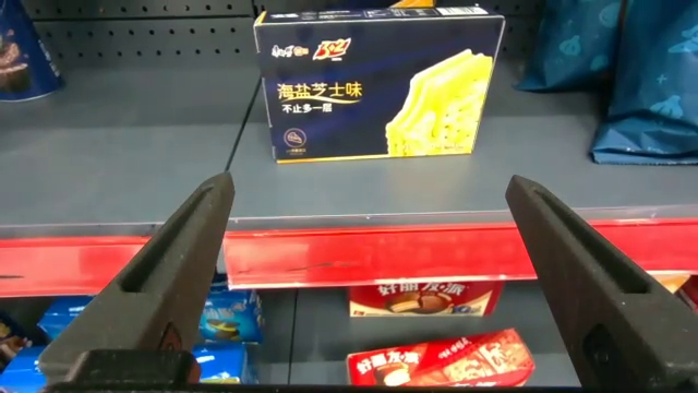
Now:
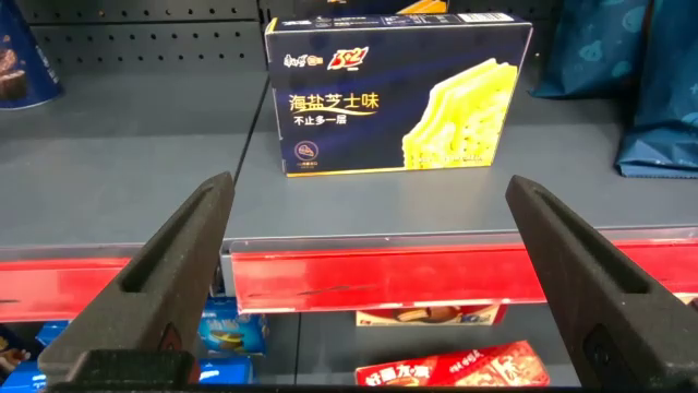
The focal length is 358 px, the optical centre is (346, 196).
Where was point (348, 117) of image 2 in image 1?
[333, 105]
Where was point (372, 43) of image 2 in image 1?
[354, 34]
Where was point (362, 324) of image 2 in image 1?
[356, 315]
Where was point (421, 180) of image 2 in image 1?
[405, 167]
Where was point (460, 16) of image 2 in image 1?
[439, 10]
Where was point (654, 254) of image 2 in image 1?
[621, 234]
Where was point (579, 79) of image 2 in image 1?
[560, 72]
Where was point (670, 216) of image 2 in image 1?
[636, 199]
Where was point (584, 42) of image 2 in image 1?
[564, 36]
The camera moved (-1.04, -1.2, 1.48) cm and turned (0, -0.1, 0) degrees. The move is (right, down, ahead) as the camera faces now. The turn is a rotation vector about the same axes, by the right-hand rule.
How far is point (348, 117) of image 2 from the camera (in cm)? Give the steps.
Match in image 1: (333, 105)
Lens distortion: small
Corrected for the turn = (333, 105) rotated by (0, 0.1, 0) degrees = (334, 105)
Shift in x = 334 - 348 = -14 px
Pixels from centre = 334 - 346 = -12 px
Depth = (focal length × move right - pixels from centre × move ahead) / shift = (358 × (-1.04) - (-12) × 1.48) / (-14) = (-372.32 - (-17.76)) / (-14) = -354.56 / (-14) = 25.3 cm
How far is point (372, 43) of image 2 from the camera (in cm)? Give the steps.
Match in image 1: (354, 34)
Lens distortion: small
Corrected for the turn = (354, 34) rotated by (0, 0.1, 0) degrees = (355, 34)
Shift in x = 355 - 372 = -17 px
Pixels from centre = 355 - 346 = 9 px
Depth = (focal length × move right - pixels from centre × move ahead) / shift = (358 × (-1.04) - 9 × 1.48) / (-17) = (-372.32 - 13.32) / (-17) = -385.64 / (-17) = 22.7 cm
